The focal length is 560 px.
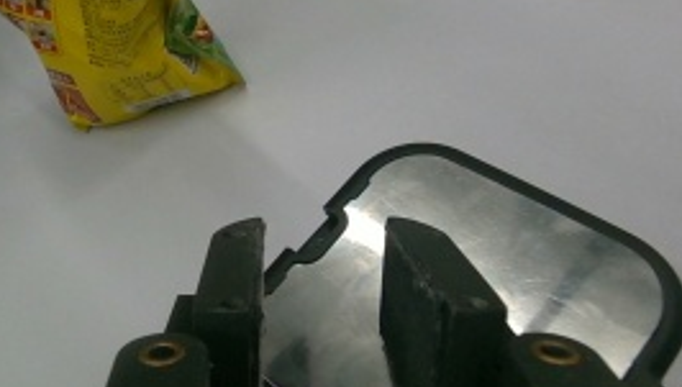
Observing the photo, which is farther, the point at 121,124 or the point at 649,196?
the point at 121,124

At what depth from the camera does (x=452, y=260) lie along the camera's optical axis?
9.0 cm

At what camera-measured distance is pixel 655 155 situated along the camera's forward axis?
0.23 meters

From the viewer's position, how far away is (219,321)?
74 mm

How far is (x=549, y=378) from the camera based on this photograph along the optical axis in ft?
0.22

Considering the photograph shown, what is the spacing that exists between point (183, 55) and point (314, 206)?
0.10 metres

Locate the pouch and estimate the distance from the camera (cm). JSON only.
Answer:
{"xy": [111, 19], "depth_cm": 22.2}

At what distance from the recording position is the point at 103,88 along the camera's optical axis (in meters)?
0.25

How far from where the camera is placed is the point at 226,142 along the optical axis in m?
0.27

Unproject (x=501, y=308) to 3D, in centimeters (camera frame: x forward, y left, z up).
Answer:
(7.7, -2.1, -1.6)

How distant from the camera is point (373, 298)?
0.10m

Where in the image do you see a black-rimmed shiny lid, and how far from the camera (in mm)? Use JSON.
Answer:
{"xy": [508, 265], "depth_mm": 101}

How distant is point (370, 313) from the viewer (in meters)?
0.10

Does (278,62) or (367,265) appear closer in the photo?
(367,265)

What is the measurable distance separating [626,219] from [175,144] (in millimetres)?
201

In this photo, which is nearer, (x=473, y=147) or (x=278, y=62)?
(x=473, y=147)

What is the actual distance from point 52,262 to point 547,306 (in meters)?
0.23

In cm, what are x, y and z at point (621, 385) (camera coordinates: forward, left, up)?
(6.6, -3.2, -2.2)

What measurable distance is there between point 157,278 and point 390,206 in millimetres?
148
